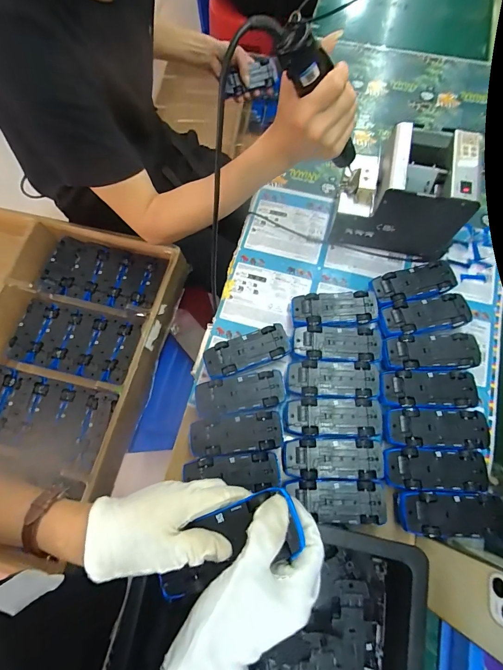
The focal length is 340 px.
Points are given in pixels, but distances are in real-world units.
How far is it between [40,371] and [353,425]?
57.9 centimetres

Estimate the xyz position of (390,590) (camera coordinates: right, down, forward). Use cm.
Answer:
(18.4, 33.9, 44.5)

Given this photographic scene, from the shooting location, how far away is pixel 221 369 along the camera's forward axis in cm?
49.7

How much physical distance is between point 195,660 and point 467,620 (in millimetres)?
304

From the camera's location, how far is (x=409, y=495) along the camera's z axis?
0.435m

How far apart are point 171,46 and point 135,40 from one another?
0.705 ft

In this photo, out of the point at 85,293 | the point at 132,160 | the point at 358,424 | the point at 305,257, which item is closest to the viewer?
the point at 358,424

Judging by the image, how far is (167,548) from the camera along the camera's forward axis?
0.264 m

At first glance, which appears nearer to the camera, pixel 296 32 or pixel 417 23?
pixel 296 32

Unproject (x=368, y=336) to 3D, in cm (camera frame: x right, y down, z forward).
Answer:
(17.6, 0.2, 50.5)

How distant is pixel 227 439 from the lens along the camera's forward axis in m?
0.464

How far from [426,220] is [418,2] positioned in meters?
1.114

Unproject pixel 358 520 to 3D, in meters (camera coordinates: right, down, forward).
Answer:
(0.136, 0.236, 0.427)

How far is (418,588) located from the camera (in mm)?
364

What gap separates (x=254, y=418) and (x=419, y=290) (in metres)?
0.327

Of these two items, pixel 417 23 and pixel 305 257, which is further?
pixel 417 23

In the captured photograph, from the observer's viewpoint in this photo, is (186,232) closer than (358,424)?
No

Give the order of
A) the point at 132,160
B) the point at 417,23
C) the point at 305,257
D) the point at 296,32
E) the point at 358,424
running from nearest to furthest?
the point at 296,32, the point at 358,424, the point at 132,160, the point at 305,257, the point at 417,23

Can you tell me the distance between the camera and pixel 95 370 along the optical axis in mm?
649

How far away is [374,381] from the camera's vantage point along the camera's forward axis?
480 mm

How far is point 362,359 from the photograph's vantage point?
492 mm

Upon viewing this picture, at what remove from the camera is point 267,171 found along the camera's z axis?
46.7 cm

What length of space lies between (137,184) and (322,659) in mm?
681
